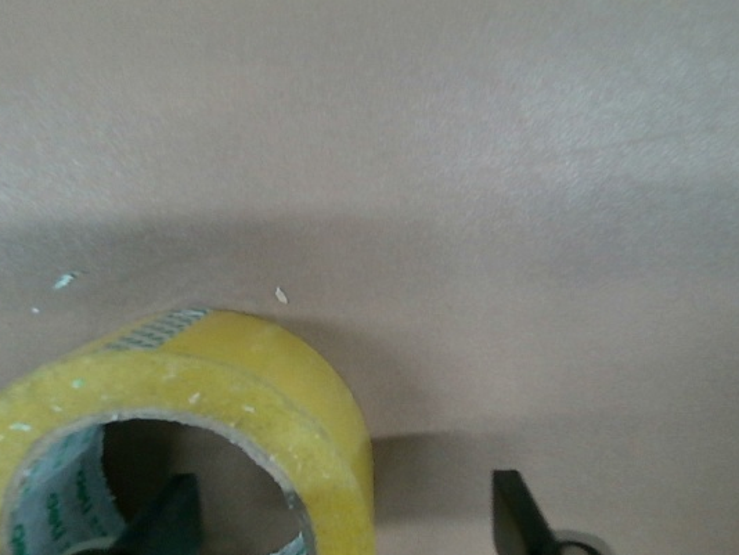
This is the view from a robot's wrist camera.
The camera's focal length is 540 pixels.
Depth of the surface at (295, 144) from the viewer?
16.1 centimetres

Work out how far the surface at (312, 312) is from the camera's viewpoint.
16.8 centimetres

How far from the camera would you say the surface at (51, 489) is?
15.4 centimetres

does the surface at (266, 519) sit closer to the lens than the surface at (323, 3) does
no

depth from camera for the surface at (717, 298)
16.7 centimetres

Is the surface at (691, 424) less than 40 centimetres away from where the picture was taken?
yes

